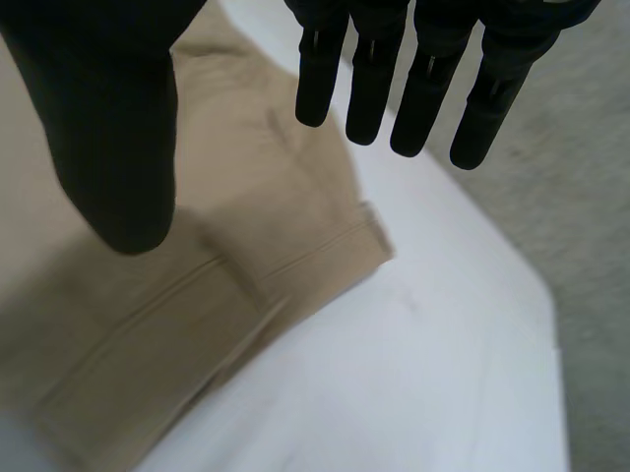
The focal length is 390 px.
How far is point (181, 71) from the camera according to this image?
0.367m

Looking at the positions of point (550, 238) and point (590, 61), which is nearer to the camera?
point (590, 61)

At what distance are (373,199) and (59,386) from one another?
35.8cm

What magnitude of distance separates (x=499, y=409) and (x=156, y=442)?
0.328 m

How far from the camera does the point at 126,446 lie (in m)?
0.178

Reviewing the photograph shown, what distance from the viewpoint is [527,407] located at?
40.7cm

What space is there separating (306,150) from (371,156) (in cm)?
13.8

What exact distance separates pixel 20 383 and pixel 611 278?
0.790 m

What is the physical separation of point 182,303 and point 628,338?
2.550 feet

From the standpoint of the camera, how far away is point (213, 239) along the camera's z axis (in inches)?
10.98

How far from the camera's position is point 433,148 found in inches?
27.50

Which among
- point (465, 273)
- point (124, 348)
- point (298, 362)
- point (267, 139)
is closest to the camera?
point (124, 348)

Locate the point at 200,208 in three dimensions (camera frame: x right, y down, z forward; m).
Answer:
(-0.082, -0.018, 0.287)

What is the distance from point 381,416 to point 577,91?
1.852 feet

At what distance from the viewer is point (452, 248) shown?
0.520 metres

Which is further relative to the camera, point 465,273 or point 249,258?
point 465,273

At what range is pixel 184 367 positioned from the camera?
0.215 m

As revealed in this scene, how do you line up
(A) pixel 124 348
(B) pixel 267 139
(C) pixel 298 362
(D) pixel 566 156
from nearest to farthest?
(A) pixel 124 348 → (C) pixel 298 362 → (B) pixel 267 139 → (D) pixel 566 156

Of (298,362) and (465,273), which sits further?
(465,273)

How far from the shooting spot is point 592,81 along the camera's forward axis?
0.557m

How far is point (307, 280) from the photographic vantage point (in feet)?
1.029

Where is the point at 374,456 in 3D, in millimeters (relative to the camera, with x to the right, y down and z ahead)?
(42, 151, 259)

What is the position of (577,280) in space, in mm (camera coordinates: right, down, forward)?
(464, 84, 671)
